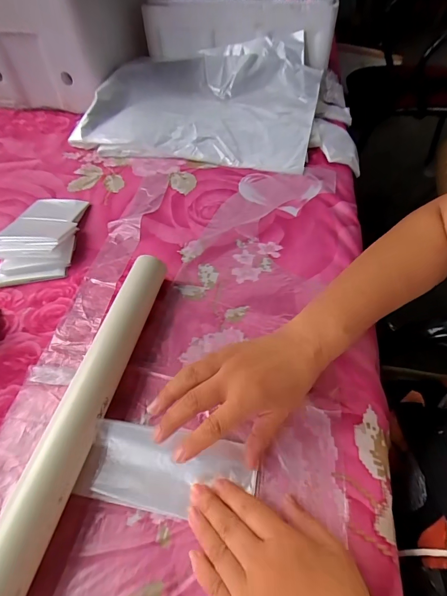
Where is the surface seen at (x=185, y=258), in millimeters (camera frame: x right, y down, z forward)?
(-50, -52, 437)

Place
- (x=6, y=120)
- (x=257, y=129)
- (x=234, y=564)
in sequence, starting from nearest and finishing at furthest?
(x=234, y=564) → (x=257, y=129) → (x=6, y=120)

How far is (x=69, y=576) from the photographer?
238 millimetres

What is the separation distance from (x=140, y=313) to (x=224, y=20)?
2.252 feet

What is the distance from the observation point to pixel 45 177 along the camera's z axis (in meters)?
0.552

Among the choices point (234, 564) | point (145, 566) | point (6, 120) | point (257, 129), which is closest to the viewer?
point (234, 564)

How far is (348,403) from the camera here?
315mm

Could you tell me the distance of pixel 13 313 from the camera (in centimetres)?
38.6

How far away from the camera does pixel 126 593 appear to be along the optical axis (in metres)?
0.232

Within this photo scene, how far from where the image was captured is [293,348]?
10.85 inches

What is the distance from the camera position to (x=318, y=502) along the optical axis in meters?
0.264

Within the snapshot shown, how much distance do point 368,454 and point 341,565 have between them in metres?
0.096

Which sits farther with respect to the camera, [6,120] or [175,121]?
[6,120]

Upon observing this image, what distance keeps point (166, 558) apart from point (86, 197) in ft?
1.532

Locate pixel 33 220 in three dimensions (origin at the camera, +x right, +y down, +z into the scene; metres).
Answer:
(-0.261, -0.107, 0.458)

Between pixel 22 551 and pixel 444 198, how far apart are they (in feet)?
1.491

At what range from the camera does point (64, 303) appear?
1.295 feet

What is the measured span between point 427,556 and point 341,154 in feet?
1.812

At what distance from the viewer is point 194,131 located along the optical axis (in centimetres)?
59.2

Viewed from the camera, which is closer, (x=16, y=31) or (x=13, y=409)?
(x=13, y=409)

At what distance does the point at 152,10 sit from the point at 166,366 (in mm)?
752

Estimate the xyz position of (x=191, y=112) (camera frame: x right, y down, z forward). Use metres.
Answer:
(-0.059, -0.344, 0.619)

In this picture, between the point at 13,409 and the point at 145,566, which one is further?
the point at 13,409
